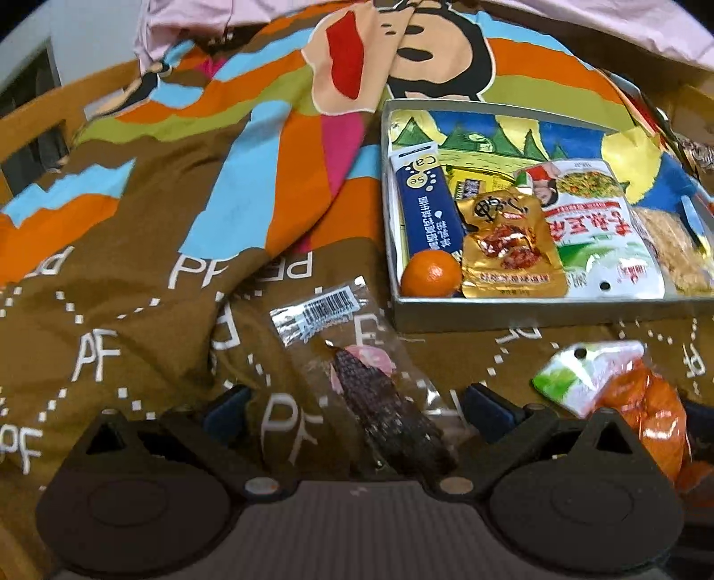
Prompt: What are the coordinates, in centimeters, of the dark snack in a camera-centered frame with axes x right, y down, z forward?
Response: [0.9, 3.9, 12.5]

Prompt: How is the mandarin positioned relative to the camera? Give its x, y, z in centimeters, where the axes are x right, y down, z forward.
Response: [3.5, -1.8, 15.9]

